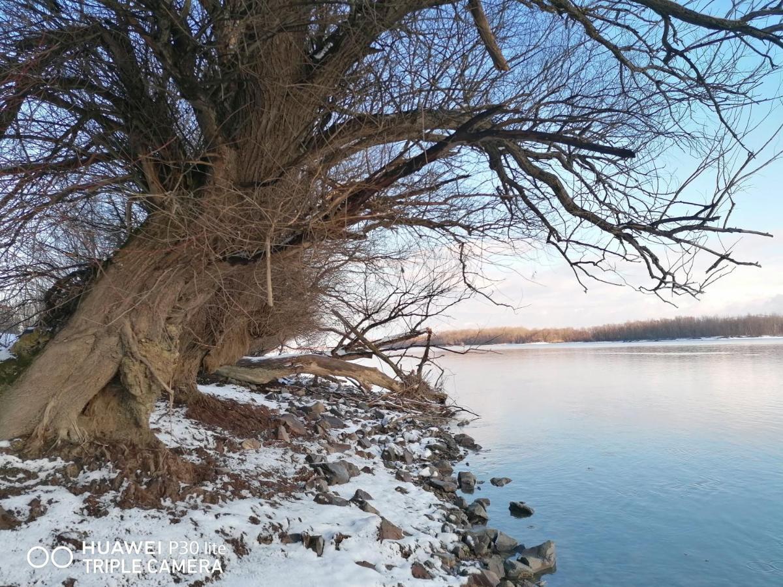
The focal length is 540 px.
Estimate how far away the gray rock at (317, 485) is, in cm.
462.5
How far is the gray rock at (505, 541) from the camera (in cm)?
448.8
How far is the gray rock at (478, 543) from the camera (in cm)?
433.6
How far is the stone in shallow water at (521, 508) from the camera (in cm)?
538.7
